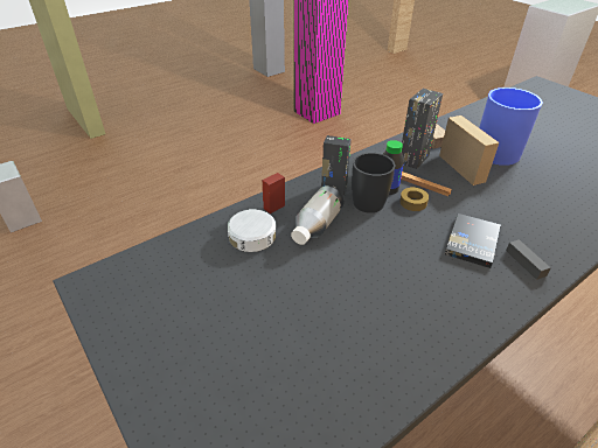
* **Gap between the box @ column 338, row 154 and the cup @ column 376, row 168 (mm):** 14 millimetres
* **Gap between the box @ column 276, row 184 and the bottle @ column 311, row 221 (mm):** 54 millimetres
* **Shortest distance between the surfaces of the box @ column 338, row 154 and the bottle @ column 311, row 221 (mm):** 46 millimetres
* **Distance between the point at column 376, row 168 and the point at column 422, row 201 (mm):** 109 millimetres
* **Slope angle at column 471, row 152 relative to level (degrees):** 90 deg
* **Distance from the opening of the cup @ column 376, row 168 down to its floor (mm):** 90 millimetres
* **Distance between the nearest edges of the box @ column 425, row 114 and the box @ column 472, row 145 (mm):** 24 millimetres
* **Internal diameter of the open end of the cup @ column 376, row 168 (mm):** 72 millimetres
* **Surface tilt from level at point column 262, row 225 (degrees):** 0 deg
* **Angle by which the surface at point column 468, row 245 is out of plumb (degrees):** 90 deg
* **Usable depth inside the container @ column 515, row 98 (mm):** 128 millimetres
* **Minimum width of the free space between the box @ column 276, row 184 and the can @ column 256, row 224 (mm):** 31 millimetres
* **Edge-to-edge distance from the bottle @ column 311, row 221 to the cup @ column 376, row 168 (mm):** 29 millimetres
